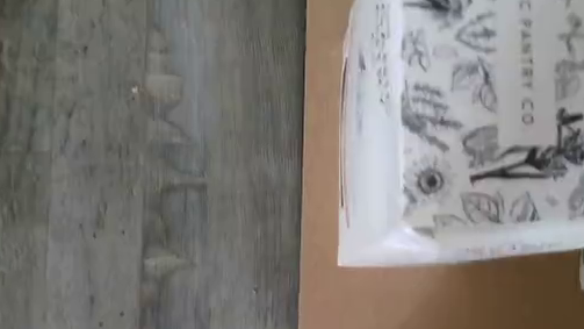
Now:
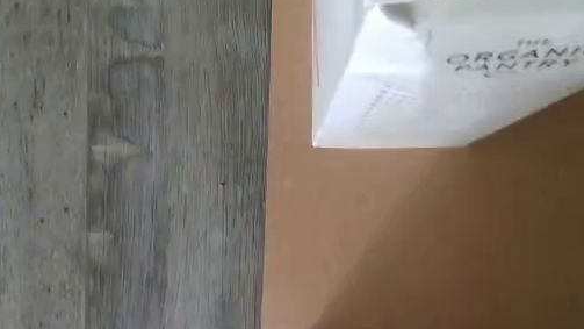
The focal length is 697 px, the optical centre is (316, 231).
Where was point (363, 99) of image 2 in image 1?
[389, 253]
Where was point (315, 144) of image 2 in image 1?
[339, 264]
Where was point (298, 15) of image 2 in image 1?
[325, 160]
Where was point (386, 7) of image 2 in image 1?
[415, 228]
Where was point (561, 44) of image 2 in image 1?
[531, 242]
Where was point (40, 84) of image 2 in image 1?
[102, 208]
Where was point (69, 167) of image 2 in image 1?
[125, 278]
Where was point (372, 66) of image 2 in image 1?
[400, 245]
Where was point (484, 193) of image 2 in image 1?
[481, 304]
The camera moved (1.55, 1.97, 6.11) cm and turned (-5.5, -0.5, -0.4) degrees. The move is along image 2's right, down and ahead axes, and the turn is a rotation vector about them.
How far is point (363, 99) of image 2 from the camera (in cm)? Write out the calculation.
Match in image 1: (389, 253)
Lens distortion: small
Corrected for the turn = (389, 253) rotated by (5.5, 0.5, 0.4) degrees = (395, 187)
Disparity in y = 187 − 99 = 88 px
Pixels from centre = 187 − 231 = -44 px
Depth = (focal length × move down − pixels from centre × move ahead) / disparity = (697 × 1.97 − (-44) × 6.11) / 88 = (1373.09 − (-268.84)) / 88 = 1641.93 / 88 = 18.7 cm
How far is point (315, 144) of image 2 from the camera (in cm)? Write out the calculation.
Match in image 1: (339, 264)
Lens distortion: small
Corrected for the turn = (339, 264) rotated by (5.5, 0.5, 0.4) degrees = (345, 197)
Disparity in y = 197 − 144 = 53 px
Pixels from centre = 197 − 231 = -34 px
Depth = (focal length × move down − pixels from centre × move ahead) / disparity = (697 × 1.97 − (-34) × 6.11) / 53 = (1373.09 − (-207.74)) / 53 = 1580.83 / 53 = 29.8 cm
